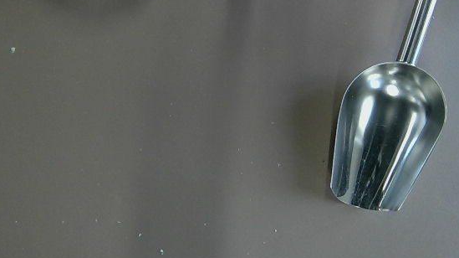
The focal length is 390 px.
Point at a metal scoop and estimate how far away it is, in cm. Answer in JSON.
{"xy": [392, 110], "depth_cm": 37.7}
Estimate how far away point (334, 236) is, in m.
0.383
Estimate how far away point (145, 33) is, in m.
0.405
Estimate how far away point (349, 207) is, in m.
0.386
